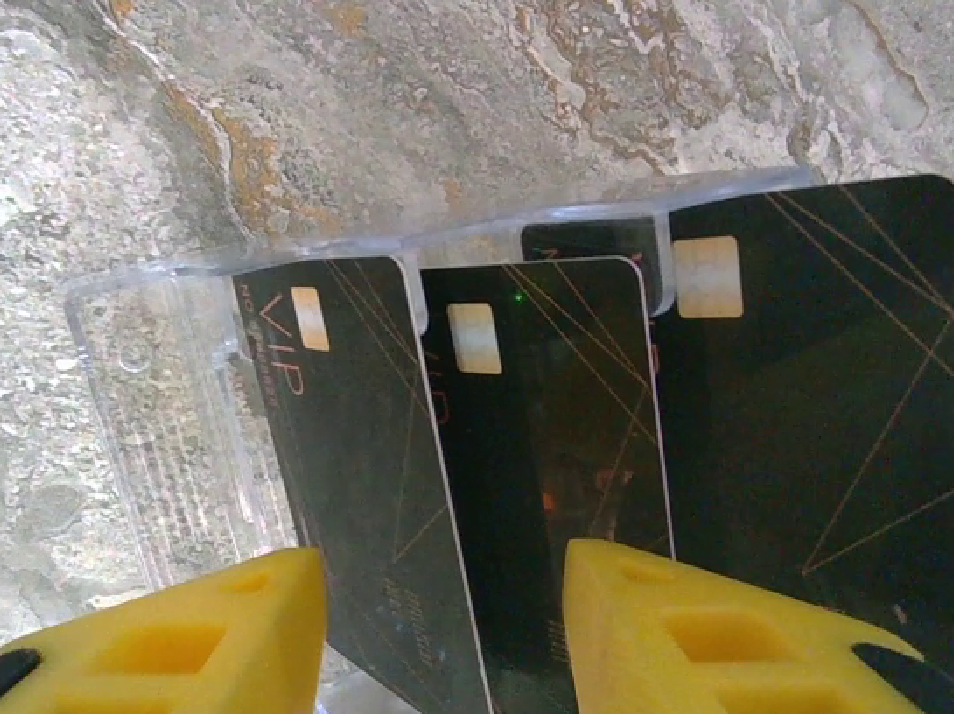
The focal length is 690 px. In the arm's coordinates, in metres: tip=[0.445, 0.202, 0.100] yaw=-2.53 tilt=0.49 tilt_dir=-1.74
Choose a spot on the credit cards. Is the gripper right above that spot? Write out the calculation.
Credit cards: at (550, 457)
Going straight down, the gripper lands at: (415, 538)
Gap right in the image: about 0.018 m
Gap up in the image: about 0.013 m
Image right, in the arm's axes = (cos(yaw), sin(yaw)) = (cos(-2.53), sin(-2.53)) = (-0.819, -0.574)
Image up, in the arm's axes = (-sin(yaw), cos(yaw)) = (0.574, -0.819)
Move = gap right * image right + gap up * image up = 0.018 * (-0.819, -0.574) + 0.013 * (0.574, -0.819) = (-0.007, -0.021) m
Target = tip + move = (0.445, 0.202) + (-0.007, -0.021) = (0.438, 0.181) m
Length of the move = sqrt((-0.007)^2 + (-0.021)^2) = 0.022 m
Lined up (within 0.02 m)? 0.022 >= 0.02, so no
